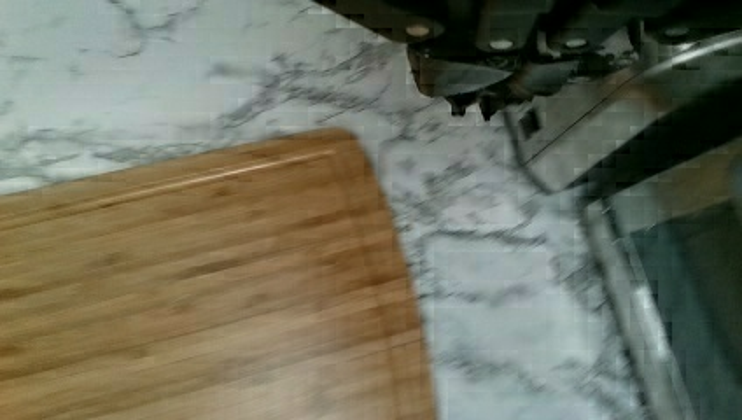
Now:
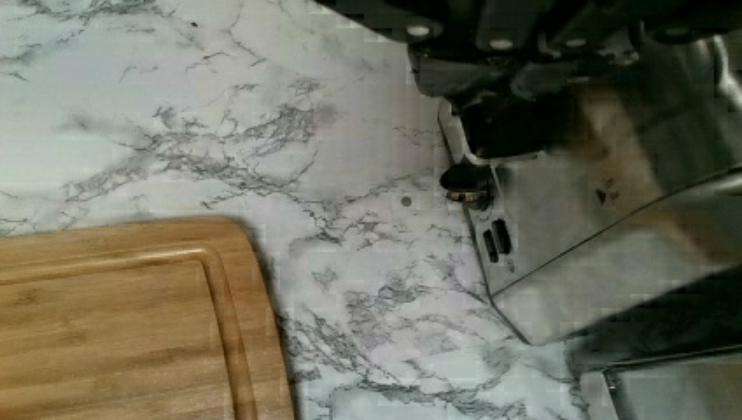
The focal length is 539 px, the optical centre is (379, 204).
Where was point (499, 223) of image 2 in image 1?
[530, 111]
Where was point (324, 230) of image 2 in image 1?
[402, 132]
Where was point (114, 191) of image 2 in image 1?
[255, 118]
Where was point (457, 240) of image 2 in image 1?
[496, 131]
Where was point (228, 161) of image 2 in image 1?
[330, 89]
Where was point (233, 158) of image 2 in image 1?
[333, 86]
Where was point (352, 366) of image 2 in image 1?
[433, 220]
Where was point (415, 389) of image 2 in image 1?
[474, 231]
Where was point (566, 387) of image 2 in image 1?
[574, 222]
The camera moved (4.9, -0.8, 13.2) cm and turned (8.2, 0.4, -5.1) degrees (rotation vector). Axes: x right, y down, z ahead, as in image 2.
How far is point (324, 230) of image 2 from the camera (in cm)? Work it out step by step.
Same point in image 1: (402, 132)
Lens distortion: small
With the camera's turn undone = (402, 132) rotated by (-8.2, -0.4, 5.1) degrees = (401, 212)
Parallax in x = 401 - 324 = 77 px
Pixels from centre = 401 - 379 = 22 px
Depth = (focal length * move right - pixels from centre * move ahead) / parallax = (539 * 4.9 - 22 * 13.2) / 77 = (2641.1 - 290.4) / 77 = 2350.7 / 77 = 30.5 cm
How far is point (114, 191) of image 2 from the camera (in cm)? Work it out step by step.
Same point in image 1: (255, 118)
Lens distortion: small
With the camera's turn undone = (255, 118) rotated by (-8.2, -0.4, 5.1) degrees = (257, 185)
Parallax in x = 257 - 114 = 143 px
Pixels from centre = 257 - 379 = -122 px
Depth = (focal length * move right - pixels from centre * move ahead) / parallax = (539 * 4.9 - (-122) * 13.2) / 143 = (2641.1 - (-1610.4)) / 143 = 4251.5 / 143 = 29.7 cm
